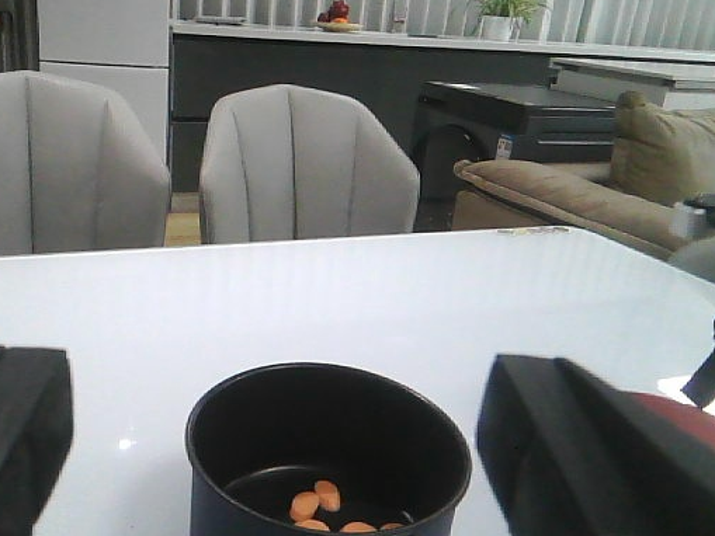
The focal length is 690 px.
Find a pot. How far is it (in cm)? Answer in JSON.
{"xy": [283, 427], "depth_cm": 52.1}
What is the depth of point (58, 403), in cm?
10.4
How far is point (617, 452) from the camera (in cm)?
8.6
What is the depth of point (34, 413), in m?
0.094
